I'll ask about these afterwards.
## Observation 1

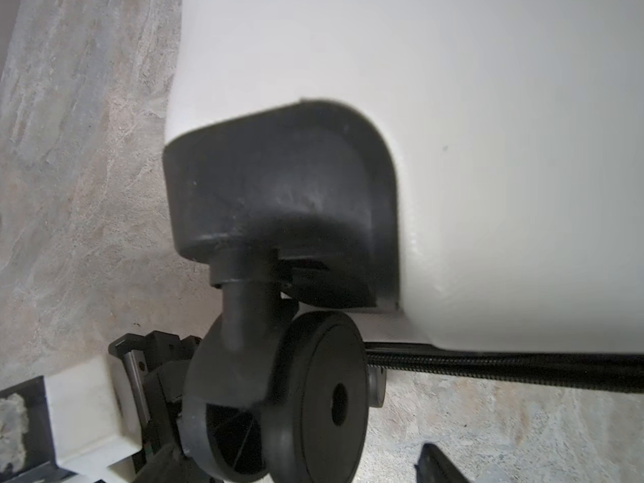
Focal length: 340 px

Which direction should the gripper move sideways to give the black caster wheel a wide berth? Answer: Right
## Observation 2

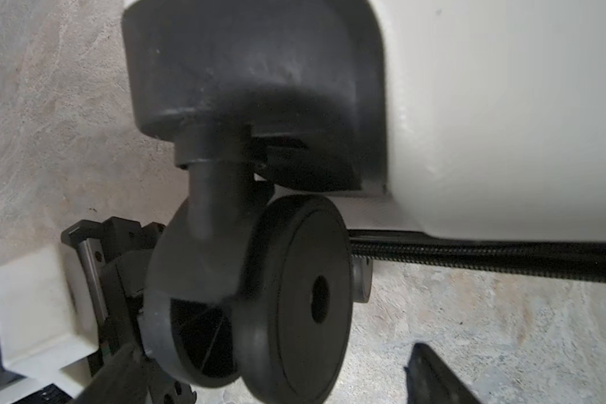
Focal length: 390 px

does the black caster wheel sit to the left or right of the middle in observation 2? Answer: Left
